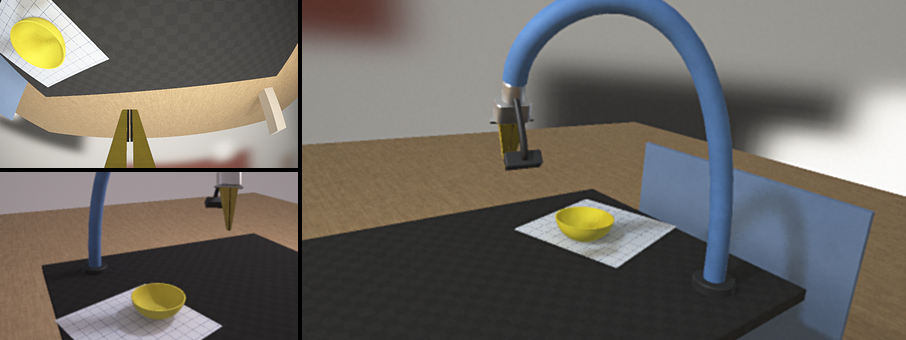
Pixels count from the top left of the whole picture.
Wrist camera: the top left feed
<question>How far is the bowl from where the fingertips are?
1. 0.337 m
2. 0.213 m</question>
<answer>1.</answer>
